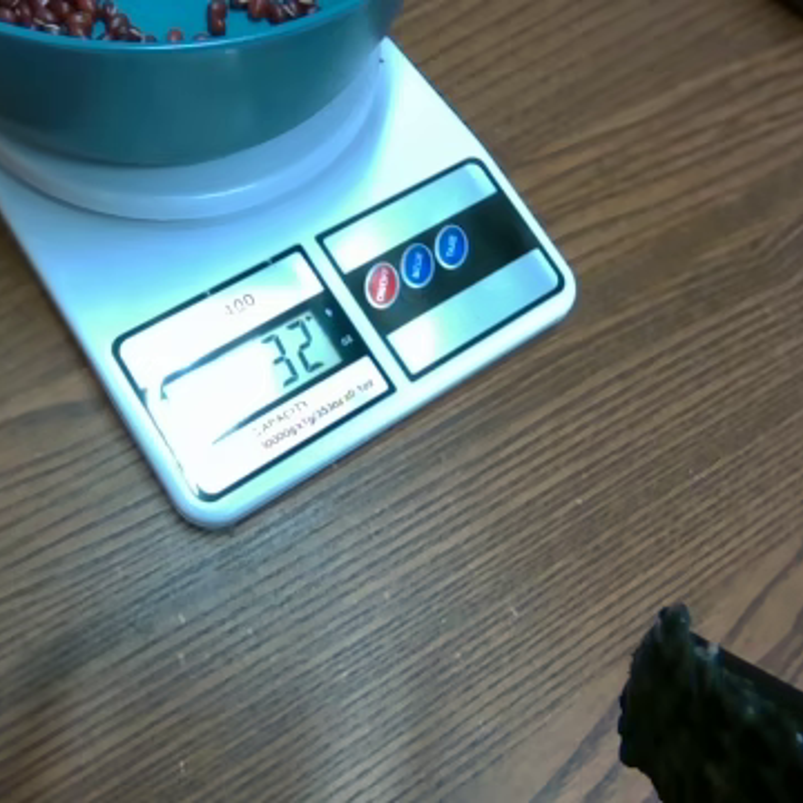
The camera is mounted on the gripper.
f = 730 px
end-effector offset to the blue bowl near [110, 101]:
left 4.2 cm, then up 6.2 cm, then forward 10.6 cm
forward distance from the jaw tips along the approach axis to the scale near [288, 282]:
14.7 cm
TCP centering move for the scale:
left 0.3 cm, then up 0.7 cm
